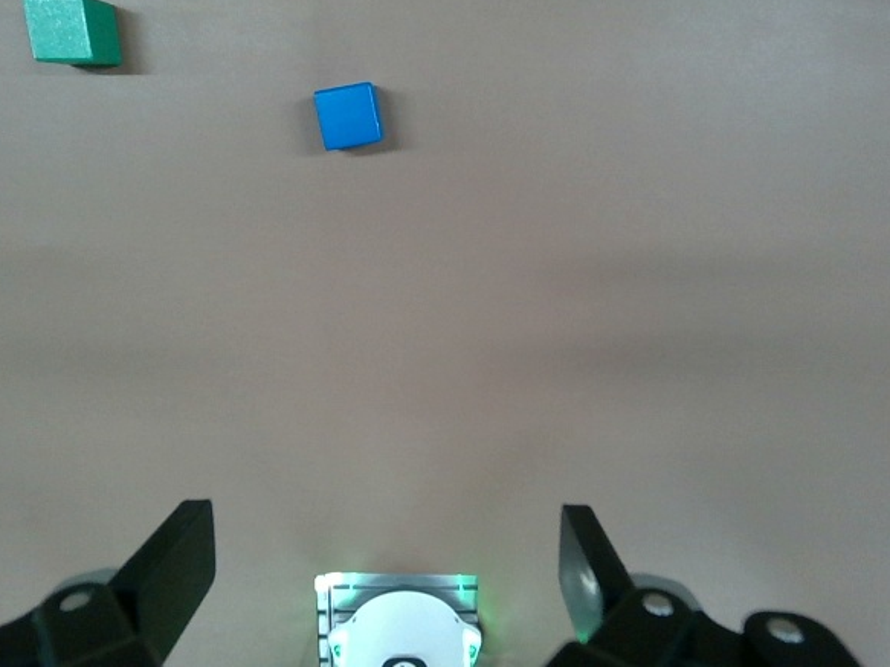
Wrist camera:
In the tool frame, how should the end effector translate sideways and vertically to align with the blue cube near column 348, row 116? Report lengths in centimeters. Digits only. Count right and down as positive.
-6, -18
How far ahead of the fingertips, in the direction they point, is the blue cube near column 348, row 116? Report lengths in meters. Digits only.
0.36
